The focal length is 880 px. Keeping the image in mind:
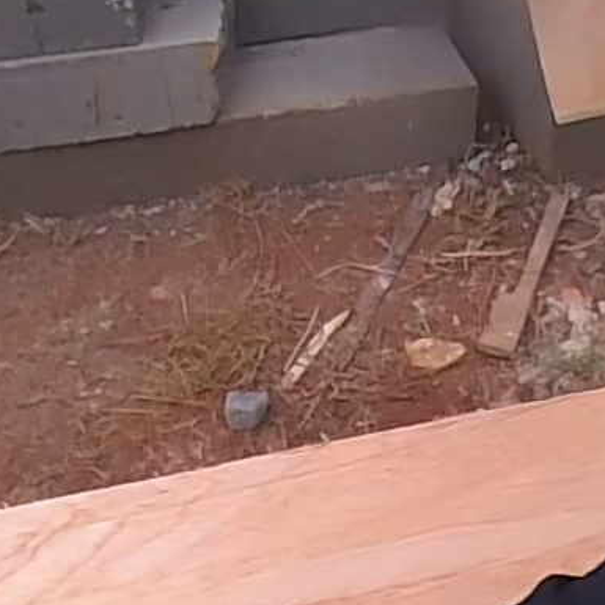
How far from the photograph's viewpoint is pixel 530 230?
3.211 ft

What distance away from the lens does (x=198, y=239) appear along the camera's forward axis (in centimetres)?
101.7

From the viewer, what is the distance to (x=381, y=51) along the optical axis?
1.195 metres

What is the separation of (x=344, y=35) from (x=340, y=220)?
28.5 centimetres

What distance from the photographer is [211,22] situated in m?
1.000

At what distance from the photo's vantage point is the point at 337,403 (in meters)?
0.812

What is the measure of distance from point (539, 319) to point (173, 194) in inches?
18.18

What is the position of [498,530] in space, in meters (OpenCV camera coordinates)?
(0.103, 0.120, 0.459)

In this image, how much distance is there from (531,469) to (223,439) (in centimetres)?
36.0

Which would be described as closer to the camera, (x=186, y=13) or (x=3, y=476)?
(x=3, y=476)

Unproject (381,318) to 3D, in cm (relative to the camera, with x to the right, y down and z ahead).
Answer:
(7.9, 1.7, 89.4)

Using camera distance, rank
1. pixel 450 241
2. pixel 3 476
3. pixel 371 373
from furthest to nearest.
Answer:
pixel 450 241
pixel 371 373
pixel 3 476

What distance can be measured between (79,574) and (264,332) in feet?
1.515

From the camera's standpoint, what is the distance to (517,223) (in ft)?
3.239

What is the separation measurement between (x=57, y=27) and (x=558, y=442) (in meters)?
0.686

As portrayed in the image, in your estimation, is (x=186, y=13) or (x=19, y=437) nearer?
(x=19, y=437)

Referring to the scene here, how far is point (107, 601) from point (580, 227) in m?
0.705

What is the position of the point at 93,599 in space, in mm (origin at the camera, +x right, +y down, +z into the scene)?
(-106, 151, 436)

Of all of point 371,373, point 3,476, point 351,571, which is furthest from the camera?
point 371,373

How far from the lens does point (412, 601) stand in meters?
0.431

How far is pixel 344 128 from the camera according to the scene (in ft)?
3.415

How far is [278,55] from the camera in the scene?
1.160 metres

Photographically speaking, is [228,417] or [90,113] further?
[90,113]
